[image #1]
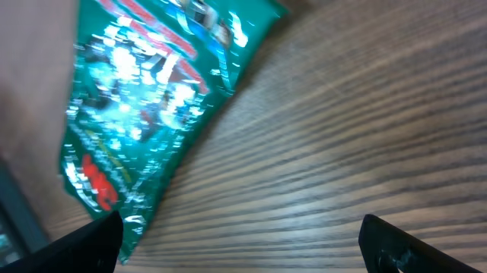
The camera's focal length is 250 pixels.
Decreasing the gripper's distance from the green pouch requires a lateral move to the left.
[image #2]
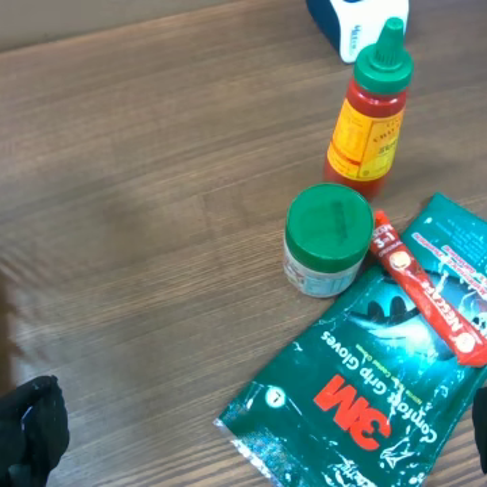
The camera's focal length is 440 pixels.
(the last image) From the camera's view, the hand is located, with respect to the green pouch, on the left.
